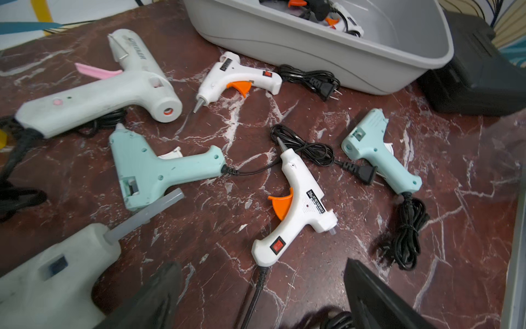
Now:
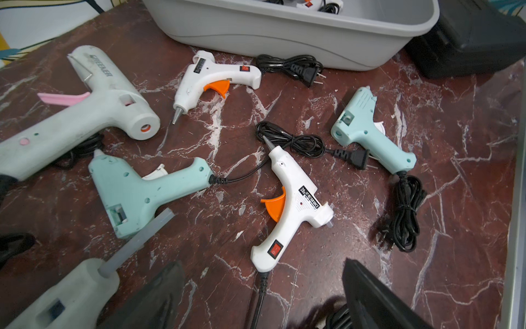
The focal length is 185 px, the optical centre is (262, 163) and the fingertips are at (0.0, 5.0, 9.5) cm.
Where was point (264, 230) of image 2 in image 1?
[267, 227]
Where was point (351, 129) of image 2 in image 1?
[362, 145]
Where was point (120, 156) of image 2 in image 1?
[140, 134]
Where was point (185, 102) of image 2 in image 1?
[208, 94]
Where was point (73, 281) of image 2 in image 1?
[80, 240]
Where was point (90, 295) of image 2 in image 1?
[93, 257]
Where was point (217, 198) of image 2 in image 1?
[226, 188]
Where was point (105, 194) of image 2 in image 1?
[121, 165]
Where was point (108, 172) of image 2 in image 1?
[127, 145]
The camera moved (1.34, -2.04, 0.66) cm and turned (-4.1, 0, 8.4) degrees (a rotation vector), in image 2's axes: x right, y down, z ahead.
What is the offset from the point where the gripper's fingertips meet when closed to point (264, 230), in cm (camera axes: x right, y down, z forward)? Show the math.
Same point in image 1: (267, 227)
Lens distortion: small
Corrected for the turn = (267, 227) rotated by (4.1, 0, -8.4) degrees = (275, 211)
Shift in y = 211 - 230 = -19 px
Pixels from centre = 211 - 163 = 48 px
Depth = (focal length · move down - pixels from centre · move ahead) / shift = (185 · (-2.04) - 48 · 0.66) / (-19) = (-377.4 - 31.68) / (-19) = -409.08 / (-19) = 21.5 cm
Right of the camera ≈ 0.2 cm
Down from the camera ≈ 7.3 cm
Offset = (right, down, depth) - fingertips = (0.2, 7.3, 21.5) - (0.0, 5.0, 9.5) = (0.2, 2.3, 12.0) cm
Between the fingers? no
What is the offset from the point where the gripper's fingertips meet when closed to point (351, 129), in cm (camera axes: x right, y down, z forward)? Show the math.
Same point in image 1: (362, 145)
Lens distortion: small, but non-square pixels can throw off triangulation
Depth by eye ≈ 25.7 cm
Right of the camera ≈ 12.5 cm
Down from the camera ≈ -4.4 cm
Offset = (right, down, depth) - fingertips = (12.5, -4.4, 25.7) - (0.0, 5.0, 9.5) = (12.5, -9.4, 16.2) cm
Between the fingers? no
